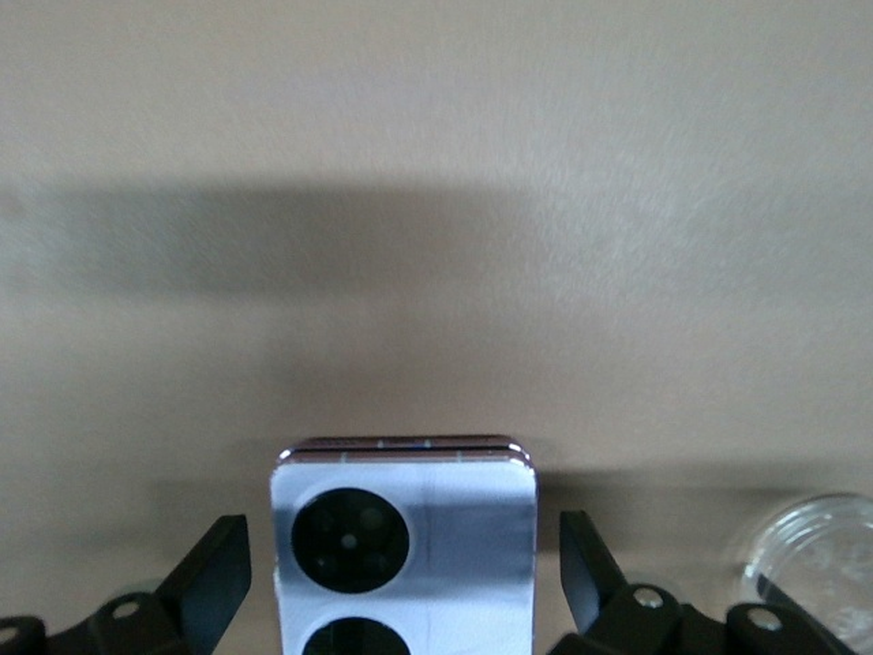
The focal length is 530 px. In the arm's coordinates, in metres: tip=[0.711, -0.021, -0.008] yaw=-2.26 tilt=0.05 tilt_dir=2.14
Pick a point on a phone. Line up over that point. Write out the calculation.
Phone: pixel (407, 532)
Going straight down, the gripper lands at: (405, 521)
Offset right in the image ≈ 0.002 m
Offset up in the image ≈ 0.005 m (measured parallel to the ground, though from here the point appears below the landing spot)
Image right, in the arm's axes = (cos(yaw), sin(yaw)) = (cos(-2.26), sin(-2.26)) = (-0.636, -0.772)
Image up, in the arm's axes = (-sin(yaw), cos(yaw)) = (0.772, -0.636)
Move = offset right · image right + offset up · image up = 0.002 · (-0.636, -0.772) + 0.005 · (0.772, -0.636) = (0.003, -0.005) m
New position = tip + move = (0.711, -0.021) + (0.003, -0.005) = (0.714, -0.026) m
Length of the move = √(0.003² + (-0.005)²) = 0.006 m
Already lined up (within 0.02 m)? 0.006 < 0.02, so yes
